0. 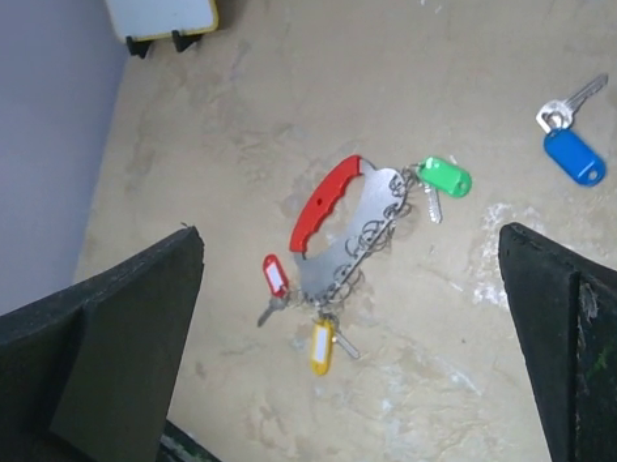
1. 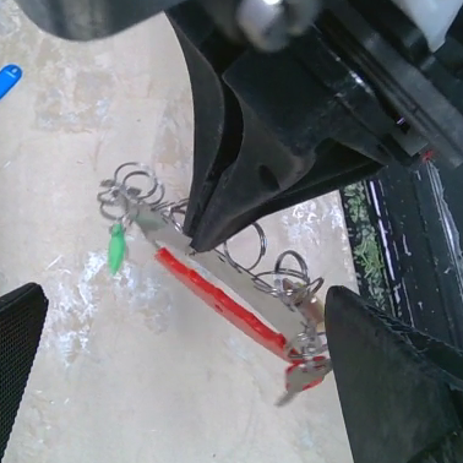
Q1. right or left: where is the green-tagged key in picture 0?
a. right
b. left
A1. a. right

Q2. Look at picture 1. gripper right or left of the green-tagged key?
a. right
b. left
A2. a. right

